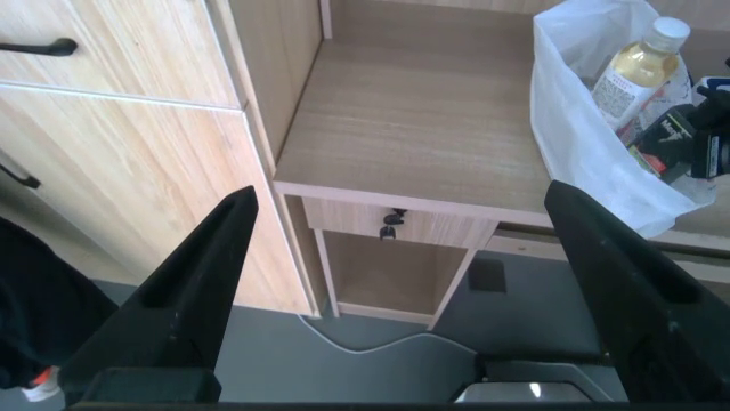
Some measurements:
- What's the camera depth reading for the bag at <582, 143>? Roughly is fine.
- 42 centimetres.
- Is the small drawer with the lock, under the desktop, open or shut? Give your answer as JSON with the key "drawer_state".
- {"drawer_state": "shut"}
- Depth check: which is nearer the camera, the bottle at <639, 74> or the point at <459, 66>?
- The bottle at <639, 74>.
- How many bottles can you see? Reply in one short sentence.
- I can see one bottle.
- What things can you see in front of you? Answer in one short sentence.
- I can see wooden furniture with dark handles, a desk with a small drawer, a white plastic bag holding a bottle and other items, and a cable on the grey floor.
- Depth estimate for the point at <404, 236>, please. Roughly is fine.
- 60 centimetres.
